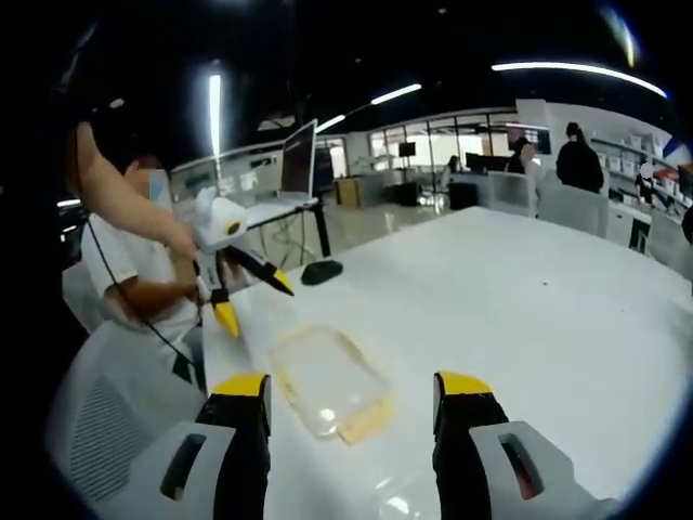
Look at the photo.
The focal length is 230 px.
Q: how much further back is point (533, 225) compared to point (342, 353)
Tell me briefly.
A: Close to 0.4 metres.
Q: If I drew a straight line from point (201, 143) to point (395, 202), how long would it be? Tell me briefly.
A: Looks like 4.6 metres.
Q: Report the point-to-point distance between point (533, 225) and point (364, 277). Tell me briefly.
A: 0.7 metres
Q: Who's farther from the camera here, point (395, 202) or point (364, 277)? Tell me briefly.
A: My answer is point (395, 202).
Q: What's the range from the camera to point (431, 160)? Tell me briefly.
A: Roughly 4.5 metres.
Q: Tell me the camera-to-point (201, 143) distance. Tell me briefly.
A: About 3.8 metres from the camera.
